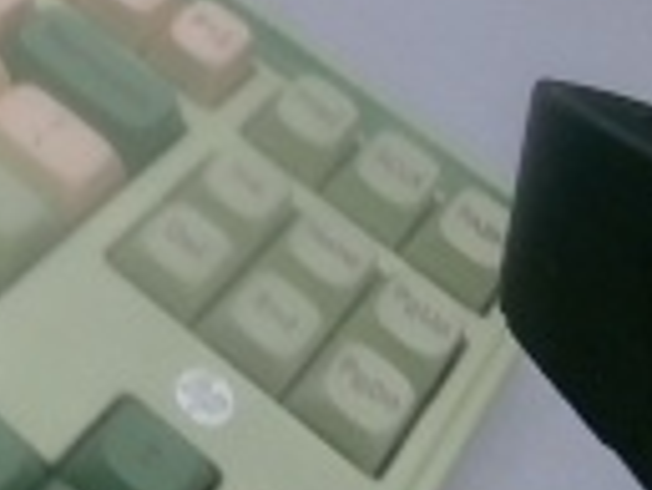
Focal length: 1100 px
Operator: The point at 396,108 is how far from the camera, in mm? Reply in plain English.
Robot: The distance from the camera to the point at 396,108 is 249 mm.
Operator: Give me the direct distance from the point at 386,179 to the point at 63,154. Report lengths in mm. Reply in plain English.
Robot: The real-world distance between the point at 386,179 and the point at 63,154 is approximately 64 mm.
Operator: The point at 63,154 closer than 400 mm to the lens? Write 1 for yes and 0 for no.
Robot: 1
Operator: In this picture, how far from the camera is the point at 411,482, in mm? Reply in plain English.
Robot: The estimated depth of the point at 411,482 from the camera is 191 mm.
Operator: Depth check: which is nearer the camera, the point at 144,310 or the point at 386,179? Reply in plain English.
Robot: Between the point at 144,310 and the point at 386,179, the one closer to the camera is the point at 144,310.
Operator: how far away is the point at 144,310 from the point at 199,209
Report lengths in mm. Reply in plain English.
Robot: Measured in 3D, the distance from the point at 199,209 to the point at 144,310 is 24 mm.
